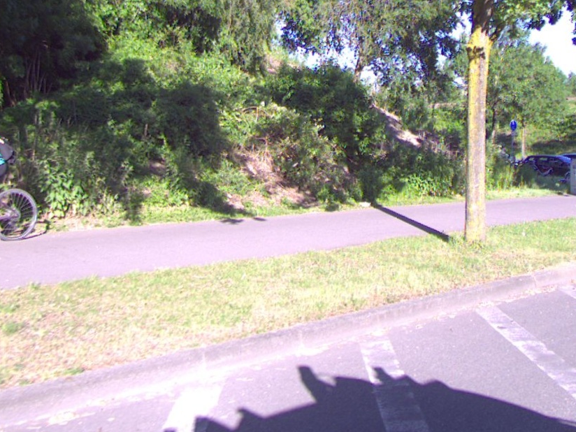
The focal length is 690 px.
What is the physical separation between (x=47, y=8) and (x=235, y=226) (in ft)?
27.2

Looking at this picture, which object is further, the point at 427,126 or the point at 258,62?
the point at 427,126

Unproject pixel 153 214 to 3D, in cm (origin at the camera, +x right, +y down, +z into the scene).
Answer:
(-235, -2, 1200)

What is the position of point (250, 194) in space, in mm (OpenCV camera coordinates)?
(-816, -440, 15007)

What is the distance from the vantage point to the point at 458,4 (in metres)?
11.5

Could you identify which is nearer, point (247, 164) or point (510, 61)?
point (247, 164)

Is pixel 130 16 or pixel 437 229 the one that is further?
pixel 130 16

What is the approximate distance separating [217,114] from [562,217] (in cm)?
748

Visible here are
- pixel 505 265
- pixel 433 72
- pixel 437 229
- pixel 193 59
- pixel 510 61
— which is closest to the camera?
pixel 505 265

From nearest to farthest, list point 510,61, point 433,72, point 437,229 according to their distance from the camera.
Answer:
point 437,229
point 433,72
point 510,61

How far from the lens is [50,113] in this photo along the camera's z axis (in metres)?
13.7

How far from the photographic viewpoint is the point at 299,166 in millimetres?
17299

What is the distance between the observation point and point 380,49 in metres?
27.5

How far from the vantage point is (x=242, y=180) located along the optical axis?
1517 centimetres

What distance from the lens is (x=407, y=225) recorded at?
12.5 m

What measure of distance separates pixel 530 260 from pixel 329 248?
101 inches

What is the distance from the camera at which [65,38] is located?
53.2 ft

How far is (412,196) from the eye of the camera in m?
17.6

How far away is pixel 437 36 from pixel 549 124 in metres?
51.9

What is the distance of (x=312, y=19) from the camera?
28300 millimetres

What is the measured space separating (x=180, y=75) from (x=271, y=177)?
3.39m

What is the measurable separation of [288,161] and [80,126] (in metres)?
5.84

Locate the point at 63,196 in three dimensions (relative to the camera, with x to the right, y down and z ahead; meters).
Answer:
(-3.89, -0.32, 11.81)
